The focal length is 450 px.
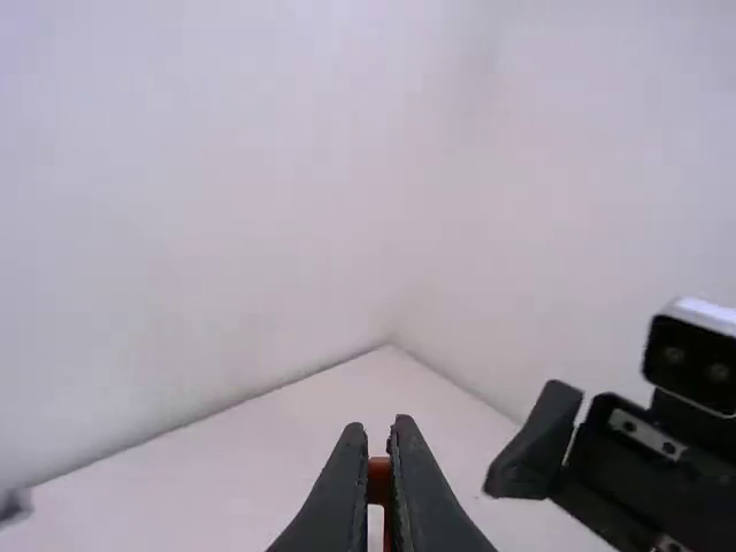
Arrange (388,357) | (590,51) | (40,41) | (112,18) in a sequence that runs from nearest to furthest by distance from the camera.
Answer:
(40,41) → (112,18) → (590,51) → (388,357)

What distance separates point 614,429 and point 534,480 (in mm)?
56

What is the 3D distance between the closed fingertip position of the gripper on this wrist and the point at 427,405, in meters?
0.840

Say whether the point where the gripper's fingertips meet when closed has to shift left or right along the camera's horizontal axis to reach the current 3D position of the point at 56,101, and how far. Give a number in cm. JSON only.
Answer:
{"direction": "left", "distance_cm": 26.2}

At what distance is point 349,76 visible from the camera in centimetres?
62.4

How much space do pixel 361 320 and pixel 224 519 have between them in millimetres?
494

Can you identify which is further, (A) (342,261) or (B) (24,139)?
(A) (342,261)

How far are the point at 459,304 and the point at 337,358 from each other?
308mm

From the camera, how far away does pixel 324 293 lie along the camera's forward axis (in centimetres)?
78.6

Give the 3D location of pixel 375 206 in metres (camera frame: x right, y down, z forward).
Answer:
(-0.004, -0.133, 0.809)

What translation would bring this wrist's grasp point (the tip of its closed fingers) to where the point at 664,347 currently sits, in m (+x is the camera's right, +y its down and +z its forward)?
(0.136, -0.002, 0.117)

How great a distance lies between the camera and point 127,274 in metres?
0.464

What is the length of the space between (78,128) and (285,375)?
510 mm

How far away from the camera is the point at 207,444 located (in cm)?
59.1

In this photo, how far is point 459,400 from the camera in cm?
96.7

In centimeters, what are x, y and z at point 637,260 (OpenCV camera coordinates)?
(48.6, -3.7, 83.4)

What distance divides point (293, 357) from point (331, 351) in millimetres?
113

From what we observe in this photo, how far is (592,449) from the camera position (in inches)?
9.75

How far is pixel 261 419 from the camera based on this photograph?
0.677 m

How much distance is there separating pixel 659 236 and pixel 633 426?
2.323 feet

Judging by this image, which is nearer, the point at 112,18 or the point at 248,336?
the point at 112,18

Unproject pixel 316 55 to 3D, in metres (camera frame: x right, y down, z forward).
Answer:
(-0.077, -0.283, 0.563)

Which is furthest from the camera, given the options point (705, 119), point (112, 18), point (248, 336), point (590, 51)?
point (590, 51)

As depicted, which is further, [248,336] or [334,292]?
[334,292]

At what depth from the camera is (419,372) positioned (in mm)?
1023

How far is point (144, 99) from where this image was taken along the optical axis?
415 mm

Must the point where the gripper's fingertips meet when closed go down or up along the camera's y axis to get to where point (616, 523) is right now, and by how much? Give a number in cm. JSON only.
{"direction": "down", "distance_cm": 9.0}
